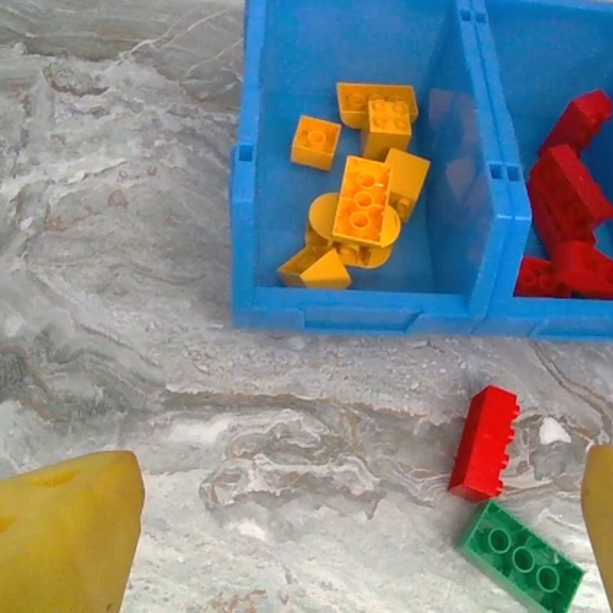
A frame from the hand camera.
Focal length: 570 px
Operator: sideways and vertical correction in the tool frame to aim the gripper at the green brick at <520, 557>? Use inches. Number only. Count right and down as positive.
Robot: [+3.6, +8.5]
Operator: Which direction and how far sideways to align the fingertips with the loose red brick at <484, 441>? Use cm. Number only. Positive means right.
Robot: +7.4
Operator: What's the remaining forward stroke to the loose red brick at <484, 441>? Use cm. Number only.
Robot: 18.8
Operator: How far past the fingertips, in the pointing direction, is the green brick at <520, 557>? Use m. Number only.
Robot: 0.150
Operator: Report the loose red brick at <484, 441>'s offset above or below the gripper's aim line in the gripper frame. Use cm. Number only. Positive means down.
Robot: +16.4
